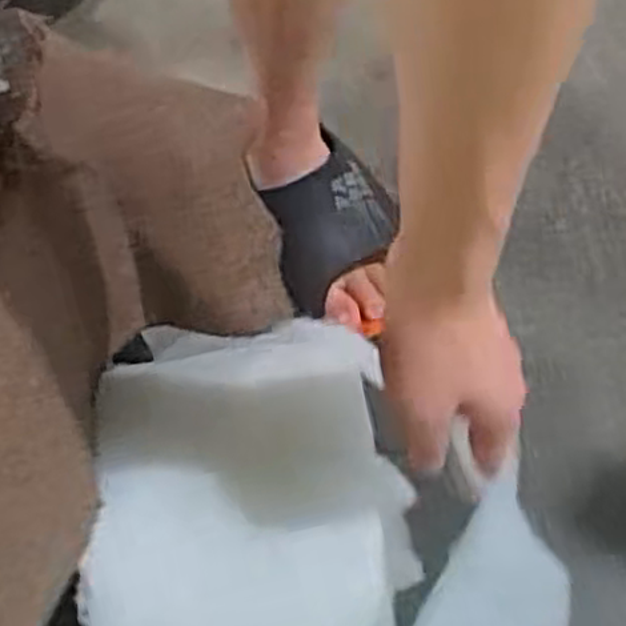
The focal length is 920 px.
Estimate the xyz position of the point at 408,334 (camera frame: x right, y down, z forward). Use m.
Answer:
(0.042, 0.010, 0.408)

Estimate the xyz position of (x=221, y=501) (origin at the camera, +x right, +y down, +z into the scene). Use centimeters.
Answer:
(-5.5, 11.3, 54.3)

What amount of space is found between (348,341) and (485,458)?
5.03 inches

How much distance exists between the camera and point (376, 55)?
2.736 ft

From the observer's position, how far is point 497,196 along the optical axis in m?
0.351

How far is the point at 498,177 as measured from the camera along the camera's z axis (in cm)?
34.4

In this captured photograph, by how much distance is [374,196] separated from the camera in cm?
74.3

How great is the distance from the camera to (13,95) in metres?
0.422

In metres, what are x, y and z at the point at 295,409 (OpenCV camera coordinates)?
(-0.011, 0.059, 0.559)

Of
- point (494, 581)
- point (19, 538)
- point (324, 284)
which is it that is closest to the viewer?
point (19, 538)

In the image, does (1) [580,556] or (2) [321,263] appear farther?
(2) [321,263]

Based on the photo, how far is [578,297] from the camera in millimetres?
755

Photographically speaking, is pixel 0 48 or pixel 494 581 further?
pixel 494 581

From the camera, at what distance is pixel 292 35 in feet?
2.035

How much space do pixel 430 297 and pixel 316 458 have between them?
192 mm

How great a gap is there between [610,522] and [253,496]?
0.278 meters

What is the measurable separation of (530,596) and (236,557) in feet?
0.590

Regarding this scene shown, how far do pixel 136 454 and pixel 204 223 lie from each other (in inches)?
5.69

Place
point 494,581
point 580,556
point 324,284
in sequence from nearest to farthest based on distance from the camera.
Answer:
point 494,581 < point 580,556 < point 324,284

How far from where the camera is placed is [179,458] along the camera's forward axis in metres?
0.548

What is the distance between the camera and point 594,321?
74.2cm

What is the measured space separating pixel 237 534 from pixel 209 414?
74mm

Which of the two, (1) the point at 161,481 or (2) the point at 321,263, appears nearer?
(1) the point at 161,481
